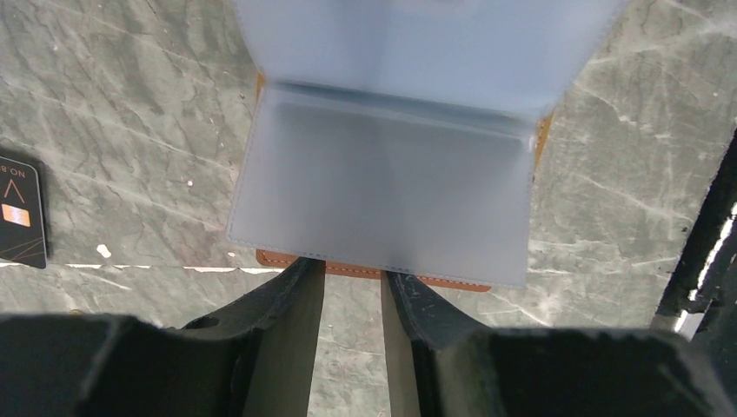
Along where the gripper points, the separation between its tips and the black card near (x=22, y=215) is 18 mm.
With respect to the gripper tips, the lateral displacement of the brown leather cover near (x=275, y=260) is 34 mm left.
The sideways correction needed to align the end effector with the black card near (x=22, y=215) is 143 mm left.
